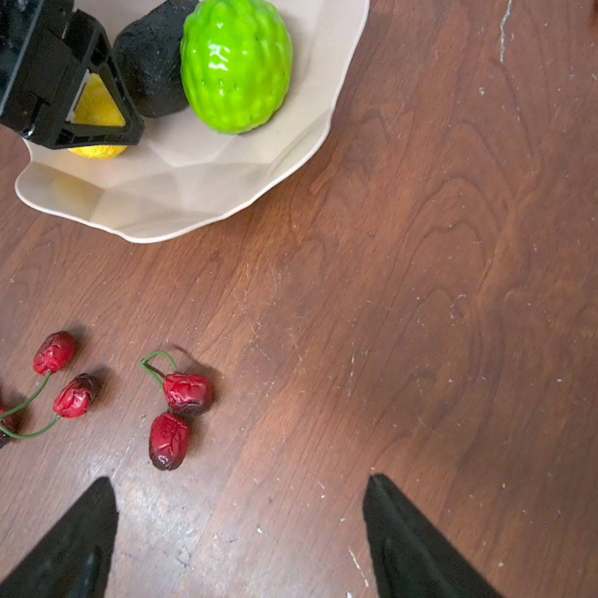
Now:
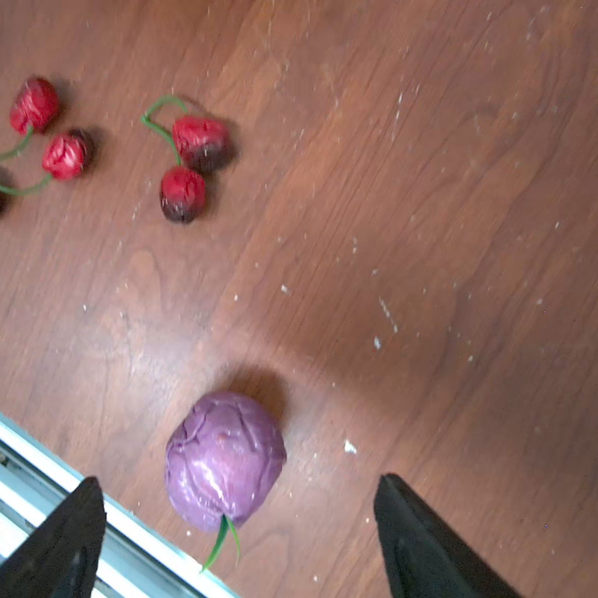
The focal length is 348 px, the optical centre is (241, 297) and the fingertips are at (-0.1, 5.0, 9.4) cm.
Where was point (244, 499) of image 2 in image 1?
out of view
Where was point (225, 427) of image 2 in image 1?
out of view
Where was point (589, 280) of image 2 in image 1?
[544, 545]
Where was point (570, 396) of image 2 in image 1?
out of view
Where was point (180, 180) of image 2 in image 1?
[166, 432]
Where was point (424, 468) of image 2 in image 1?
out of view
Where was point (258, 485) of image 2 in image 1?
out of view
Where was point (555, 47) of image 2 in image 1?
[475, 326]
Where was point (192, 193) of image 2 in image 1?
[176, 445]
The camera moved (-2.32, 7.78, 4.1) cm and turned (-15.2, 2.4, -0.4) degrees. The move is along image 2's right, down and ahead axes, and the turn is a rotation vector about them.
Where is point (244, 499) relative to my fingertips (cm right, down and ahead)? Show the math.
Same point in image 1: out of view, so can't triangulate
Depth ≈ 15.1 cm
Right of the camera ≈ 0.2 cm
Down from the camera ≈ 8.2 cm
Offset = (right, down, depth) - fingertips = (0.2, 8.2, 15.1) - (-0.1, 5.0, 9.4) = (0.3, 3.2, 5.7) cm
Between the fingers? no
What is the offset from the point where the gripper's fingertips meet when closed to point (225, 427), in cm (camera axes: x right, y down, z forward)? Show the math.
Same point in image 1: out of view, so can't triangulate
Depth ≈ 15.8 cm
Right of the camera ≈ -0.7 cm
Down from the camera ≈ 5.5 cm
Offset = (right, down, depth) - fingertips = (-0.7, 5.5, 15.8) - (-0.1, 5.0, 9.4) = (-0.6, 0.5, 6.4) cm
Between the fingers? no
